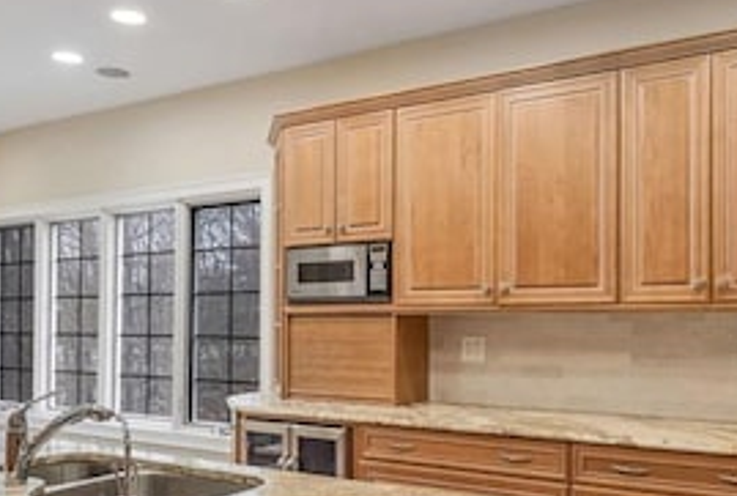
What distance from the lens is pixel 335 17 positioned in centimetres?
390

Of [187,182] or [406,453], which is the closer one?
[406,453]

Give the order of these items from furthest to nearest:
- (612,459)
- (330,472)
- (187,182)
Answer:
(187,182)
(330,472)
(612,459)

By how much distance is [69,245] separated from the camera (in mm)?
5973

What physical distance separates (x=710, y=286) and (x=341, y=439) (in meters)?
1.68

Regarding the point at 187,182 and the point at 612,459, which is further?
the point at 187,182

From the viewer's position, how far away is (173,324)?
17.1 ft

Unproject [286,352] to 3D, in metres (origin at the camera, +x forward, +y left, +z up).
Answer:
(4.11, 0.42, -0.55)

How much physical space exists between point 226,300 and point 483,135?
7.18ft

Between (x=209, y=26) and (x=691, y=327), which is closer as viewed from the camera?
(x=691, y=327)

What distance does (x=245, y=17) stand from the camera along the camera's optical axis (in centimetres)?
392

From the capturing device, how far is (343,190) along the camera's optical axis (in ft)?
12.9

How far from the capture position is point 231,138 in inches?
195

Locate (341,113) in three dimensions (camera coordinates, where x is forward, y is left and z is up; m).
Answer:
(3.98, 0.13, 0.66)

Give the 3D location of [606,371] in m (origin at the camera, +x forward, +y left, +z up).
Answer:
(3.48, -1.07, -0.56)

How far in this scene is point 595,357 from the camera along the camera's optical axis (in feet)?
11.5

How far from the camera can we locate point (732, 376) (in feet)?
10.4

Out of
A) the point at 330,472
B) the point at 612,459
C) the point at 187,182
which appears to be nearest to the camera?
the point at 612,459

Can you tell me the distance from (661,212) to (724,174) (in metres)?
0.27

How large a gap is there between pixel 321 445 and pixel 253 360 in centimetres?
139

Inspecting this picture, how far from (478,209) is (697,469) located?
4.72ft

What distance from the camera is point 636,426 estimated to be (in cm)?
307

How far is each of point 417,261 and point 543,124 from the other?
0.84 metres
